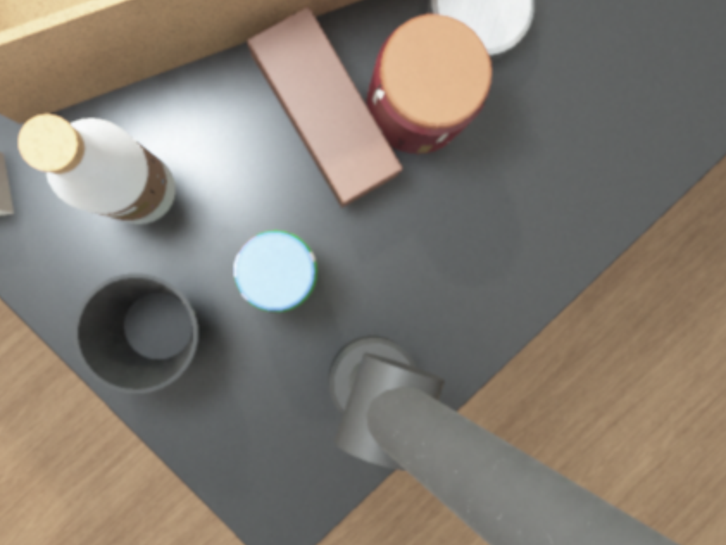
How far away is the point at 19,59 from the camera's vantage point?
0.553 meters

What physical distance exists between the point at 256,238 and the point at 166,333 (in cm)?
14.4

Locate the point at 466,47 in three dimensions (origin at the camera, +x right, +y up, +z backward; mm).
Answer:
(74, 159, -586)

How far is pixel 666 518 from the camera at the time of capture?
4.497 ft

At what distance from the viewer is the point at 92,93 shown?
67.9 centimetres

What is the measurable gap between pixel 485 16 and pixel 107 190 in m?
0.334

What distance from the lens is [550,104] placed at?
0.711 m

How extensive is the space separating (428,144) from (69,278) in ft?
1.023

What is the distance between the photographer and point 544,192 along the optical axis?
0.711 m

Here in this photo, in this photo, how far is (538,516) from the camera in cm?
30.7

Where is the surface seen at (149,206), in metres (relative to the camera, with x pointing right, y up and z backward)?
(-0.159, 0.049, -0.624)

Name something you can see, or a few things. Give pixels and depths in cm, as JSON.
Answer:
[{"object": "jar", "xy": [275, 271], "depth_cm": 59.9}]

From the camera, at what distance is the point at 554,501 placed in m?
0.309

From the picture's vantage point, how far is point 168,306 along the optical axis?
688mm

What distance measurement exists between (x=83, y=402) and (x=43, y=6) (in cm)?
77.9
